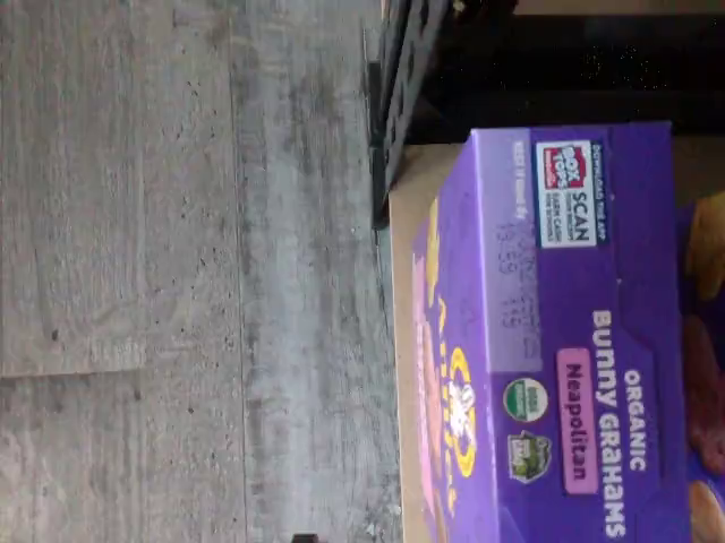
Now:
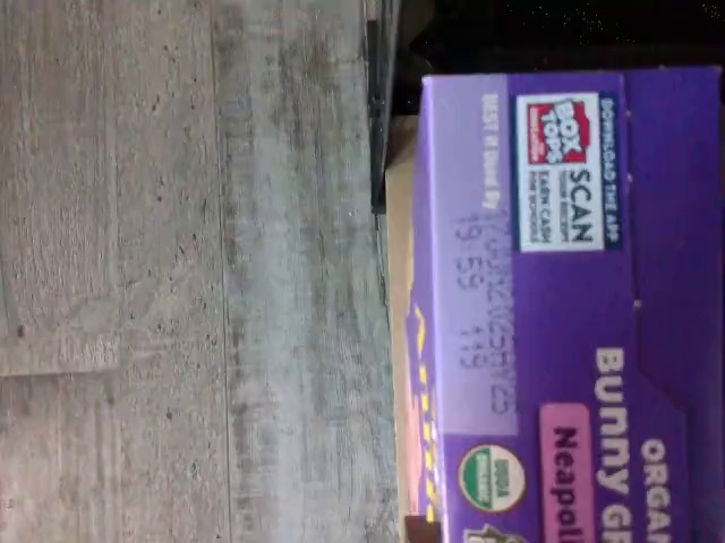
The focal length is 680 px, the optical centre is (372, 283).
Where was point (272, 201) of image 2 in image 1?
[283, 219]
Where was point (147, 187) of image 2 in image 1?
[172, 206]
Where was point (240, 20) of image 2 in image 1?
[255, 60]
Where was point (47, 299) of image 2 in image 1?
[79, 306]
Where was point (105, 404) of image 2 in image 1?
[133, 400]
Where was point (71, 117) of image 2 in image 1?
[103, 143]
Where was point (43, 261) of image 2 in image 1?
[77, 272]
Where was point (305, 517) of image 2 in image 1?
[313, 501]
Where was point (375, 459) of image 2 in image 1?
[376, 449]
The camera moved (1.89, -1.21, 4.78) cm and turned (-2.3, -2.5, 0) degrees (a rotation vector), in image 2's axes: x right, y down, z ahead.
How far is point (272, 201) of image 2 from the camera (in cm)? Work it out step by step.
Match in image 1: (283, 219)
Lens distortion: small
Corrected for the turn = (283, 219) rotated by (2.3, 2.5, 0) degrees = (313, 192)
Parallax in x = 313 - 272 = 41 px
Pixels from centre = 313 - 372 = -59 px
Depth = (focal length * move right - pixels from centre * move ahead) / parallax = (680 * 1.89 - (-59) * 4.78) / 41 = (1285.2 - (-282.02)) / 41 = 1567.22 / 41 = 38.2 cm
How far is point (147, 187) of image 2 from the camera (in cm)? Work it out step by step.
Match in image 1: (172, 206)
Lens distortion: small
Corrected for the turn = (172, 206) rotated by (2.3, 2.5, 0) degrees = (203, 179)
Parallax in x = 203 - 147 = 56 px
Pixels from centre = 203 - 372 = -169 px
Depth = (focal length * move right - pixels from centre * move ahead) / parallax = (680 * 1.89 - (-169) * 4.78) / 56 = (1285.2 - (-807.82)) / 56 = 2093.02 / 56 = 37.4 cm
